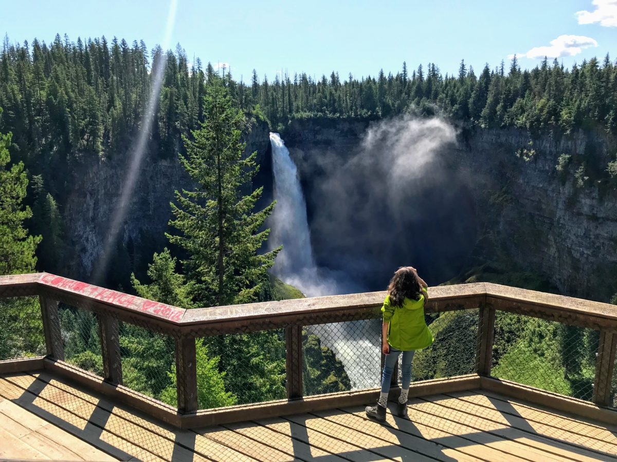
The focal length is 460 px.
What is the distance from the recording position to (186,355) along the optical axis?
470 centimetres

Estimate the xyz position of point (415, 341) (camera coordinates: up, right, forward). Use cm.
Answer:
(-120, 116, 495)

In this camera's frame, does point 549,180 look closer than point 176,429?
No

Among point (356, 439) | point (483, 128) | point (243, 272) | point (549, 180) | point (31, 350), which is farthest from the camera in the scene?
point (483, 128)

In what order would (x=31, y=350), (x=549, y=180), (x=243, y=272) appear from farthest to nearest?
(x=549, y=180)
(x=243, y=272)
(x=31, y=350)

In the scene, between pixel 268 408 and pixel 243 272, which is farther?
pixel 243 272

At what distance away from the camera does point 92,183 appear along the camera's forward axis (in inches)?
2319

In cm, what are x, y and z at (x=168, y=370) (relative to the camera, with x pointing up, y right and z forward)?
(-582, -585, 1900)

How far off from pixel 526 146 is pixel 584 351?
54.6 m

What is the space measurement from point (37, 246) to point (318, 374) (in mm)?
44658

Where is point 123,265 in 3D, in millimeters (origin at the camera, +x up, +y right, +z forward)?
(-4729, -25259, 62062)

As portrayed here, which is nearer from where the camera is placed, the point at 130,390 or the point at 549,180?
the point at 130,390

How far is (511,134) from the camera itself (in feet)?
235

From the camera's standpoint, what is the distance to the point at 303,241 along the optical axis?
7394 cm

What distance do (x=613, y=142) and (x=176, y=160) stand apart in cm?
5956

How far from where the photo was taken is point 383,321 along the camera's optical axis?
4918 millimetres

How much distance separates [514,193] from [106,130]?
6209cm

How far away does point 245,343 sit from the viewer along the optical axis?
53.4 ft

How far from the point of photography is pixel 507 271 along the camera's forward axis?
67.1 meters

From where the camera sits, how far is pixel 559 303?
4953 mm

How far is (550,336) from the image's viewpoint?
3055cm

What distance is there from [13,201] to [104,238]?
1644 inches

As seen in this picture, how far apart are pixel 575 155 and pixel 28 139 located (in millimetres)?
71781
